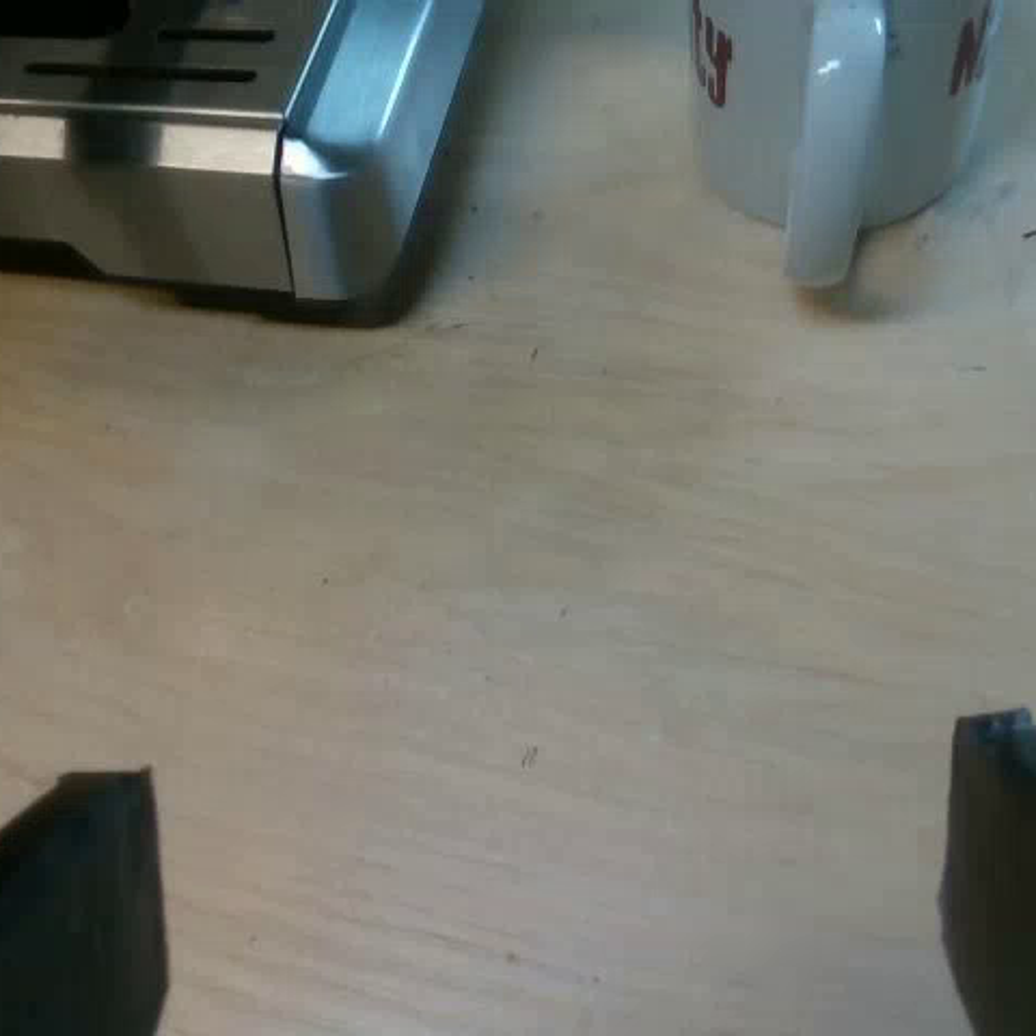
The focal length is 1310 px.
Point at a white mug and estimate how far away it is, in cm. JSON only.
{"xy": [849, 98], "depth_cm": 29.4}
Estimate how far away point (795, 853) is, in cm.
27.9
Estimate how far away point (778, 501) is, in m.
0.33
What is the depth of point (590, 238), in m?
0.38
